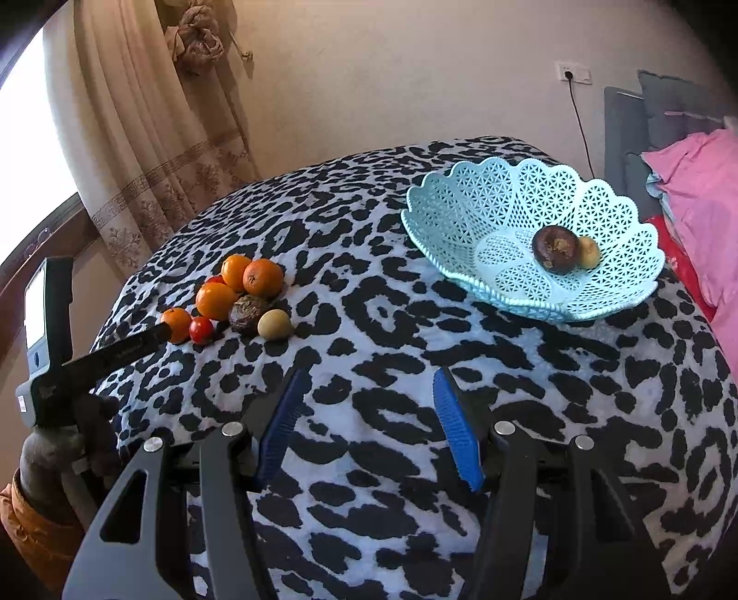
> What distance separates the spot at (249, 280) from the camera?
Approximately 24.9cm.
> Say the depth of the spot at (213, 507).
That's 4.4cm.
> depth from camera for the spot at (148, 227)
Roughly 62.9cm from the viewpoint.
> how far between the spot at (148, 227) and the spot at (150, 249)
Best guess: 6.7cm.
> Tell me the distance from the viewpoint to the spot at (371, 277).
Looks like 24.9cm.
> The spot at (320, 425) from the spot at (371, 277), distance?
Estimated: 13.5cm.
